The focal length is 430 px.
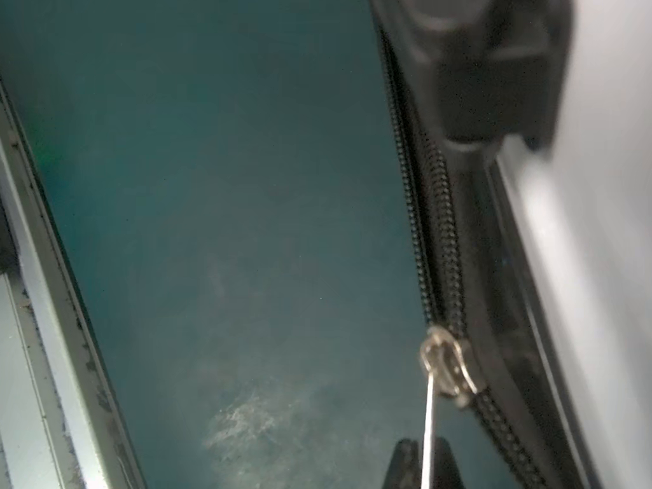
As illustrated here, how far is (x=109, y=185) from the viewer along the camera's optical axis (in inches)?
11.98

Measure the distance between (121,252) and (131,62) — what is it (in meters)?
0.155

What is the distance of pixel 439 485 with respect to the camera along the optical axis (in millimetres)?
81

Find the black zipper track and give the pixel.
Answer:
[441, 219]

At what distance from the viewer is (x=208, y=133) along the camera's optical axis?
29.9cm

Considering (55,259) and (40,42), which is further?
(40,42)

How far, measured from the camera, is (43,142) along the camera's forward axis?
33.9cm

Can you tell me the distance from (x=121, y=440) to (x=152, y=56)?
0.834ft

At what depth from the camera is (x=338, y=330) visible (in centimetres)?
21.7

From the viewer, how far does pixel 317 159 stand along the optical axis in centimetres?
26.5

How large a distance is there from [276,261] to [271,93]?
0.390 feet

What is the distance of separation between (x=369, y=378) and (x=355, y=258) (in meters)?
0.059

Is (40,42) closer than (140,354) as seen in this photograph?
No

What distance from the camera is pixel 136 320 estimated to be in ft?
0.838

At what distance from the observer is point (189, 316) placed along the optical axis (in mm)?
246

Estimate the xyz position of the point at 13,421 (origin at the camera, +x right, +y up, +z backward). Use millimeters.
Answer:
(-153, -83, -250)

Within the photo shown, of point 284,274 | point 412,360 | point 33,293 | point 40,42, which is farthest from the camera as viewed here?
point 40,42

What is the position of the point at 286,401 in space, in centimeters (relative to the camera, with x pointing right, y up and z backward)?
(-1.6, -6.9, -21.1)
